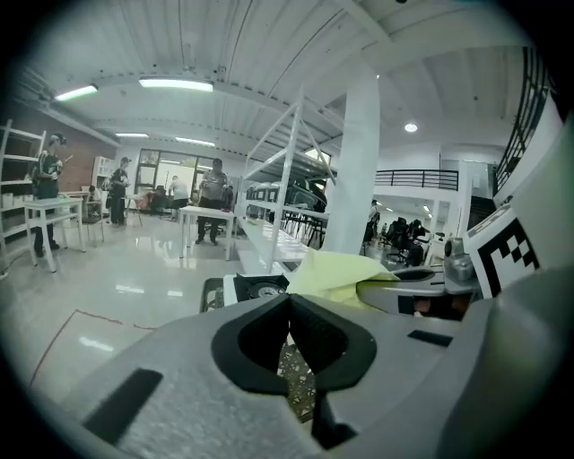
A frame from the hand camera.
**Question:** I'm trying to figure out if the point at (348, 142) or the cloth seen at (337, 272) is closer to the camera. Which?
**Answer:** The cloth seen at (337, 272)

**Question:** The point at (393, 161) closer than 300 centimetres to the lens? Answer yes or no.
**Answer:** No

**Question:** Report the point-to-point distance between the cloth seen at (337, 272) and the point at (405, 257). No need to be exact. Don't use digits.
**Answer:** Three hundred eighty-six centimetres

**Question:** Okay, the point at (281, 288) versus the point at (364, 143): which one's closer to the camera?
**Answer:** The point at (281, 288)

